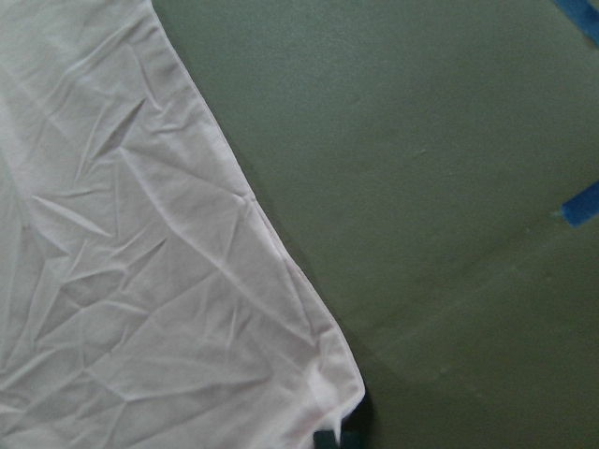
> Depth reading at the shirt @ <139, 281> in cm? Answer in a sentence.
I'd estimate 21.0 centimetres.
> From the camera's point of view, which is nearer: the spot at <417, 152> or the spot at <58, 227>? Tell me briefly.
The spot at <417, 152>, it seems.
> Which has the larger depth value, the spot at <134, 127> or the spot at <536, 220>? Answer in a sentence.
That would be the spot at <134, 127>.
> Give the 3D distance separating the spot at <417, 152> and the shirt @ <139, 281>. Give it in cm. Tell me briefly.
Roughly 14.4 centimetres.
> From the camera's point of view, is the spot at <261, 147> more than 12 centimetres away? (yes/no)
yes
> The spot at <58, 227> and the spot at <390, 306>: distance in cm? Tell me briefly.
~17.2 centimetres
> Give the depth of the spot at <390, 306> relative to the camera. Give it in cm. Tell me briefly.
About 18.2 centimetres from the camera.
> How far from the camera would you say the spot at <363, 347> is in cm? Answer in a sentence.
I'd estimate 18.2 centimetres.
